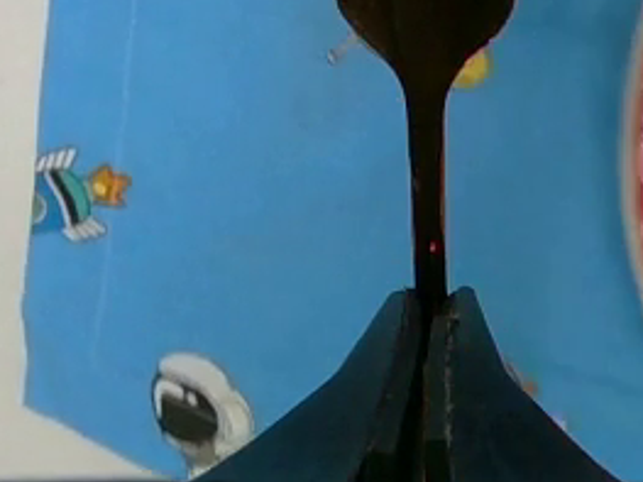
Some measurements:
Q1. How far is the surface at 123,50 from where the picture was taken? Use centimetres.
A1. I'd say 26.9 cm.

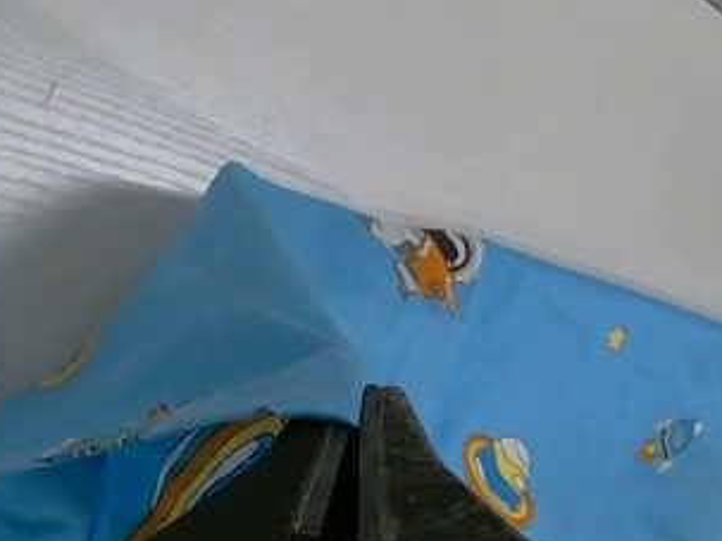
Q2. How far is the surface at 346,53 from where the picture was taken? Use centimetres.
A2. I'd say 33.9 cm.

